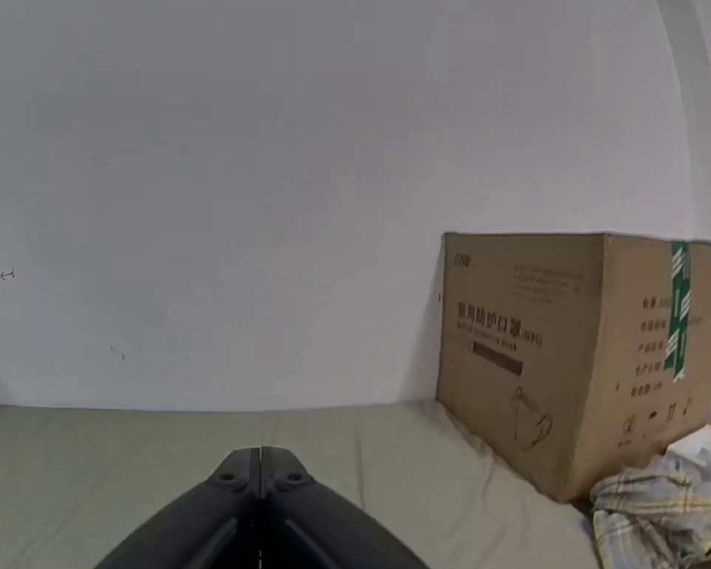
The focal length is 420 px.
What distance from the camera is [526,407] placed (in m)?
0.834

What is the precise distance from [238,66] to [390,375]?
971mm

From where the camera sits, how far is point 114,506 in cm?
57.5

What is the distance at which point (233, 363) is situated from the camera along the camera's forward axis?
3.547 feet

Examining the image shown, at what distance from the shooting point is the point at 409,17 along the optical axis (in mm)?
1117

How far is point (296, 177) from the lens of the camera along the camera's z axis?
3.538 feet

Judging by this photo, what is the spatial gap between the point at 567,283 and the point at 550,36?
107.8 cm

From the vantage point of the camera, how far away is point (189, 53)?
955mm

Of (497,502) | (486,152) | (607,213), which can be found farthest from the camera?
(607,213)

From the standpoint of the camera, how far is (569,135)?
1.319 metres

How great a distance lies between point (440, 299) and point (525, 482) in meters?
0.598

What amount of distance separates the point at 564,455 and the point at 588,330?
0.777ft

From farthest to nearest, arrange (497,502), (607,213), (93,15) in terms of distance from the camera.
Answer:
1. (607,213)
2. (93,15)
3. (497,502)

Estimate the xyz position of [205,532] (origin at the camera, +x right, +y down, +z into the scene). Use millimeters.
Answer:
(-28, 50, 71)

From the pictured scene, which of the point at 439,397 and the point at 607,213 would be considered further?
the point at 607,213

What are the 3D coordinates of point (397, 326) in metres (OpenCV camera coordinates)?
(0.122, 0.120, 1.209)

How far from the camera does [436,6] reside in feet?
3.730

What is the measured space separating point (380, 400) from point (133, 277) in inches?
30.88

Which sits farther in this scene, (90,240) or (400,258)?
(400,258)

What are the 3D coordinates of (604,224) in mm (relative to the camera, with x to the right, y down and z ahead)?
(946, -213, 1412)

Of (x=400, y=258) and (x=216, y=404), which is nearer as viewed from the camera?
(x=216, y=404)

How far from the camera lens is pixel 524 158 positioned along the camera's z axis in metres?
1.272

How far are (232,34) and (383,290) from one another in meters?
0.833
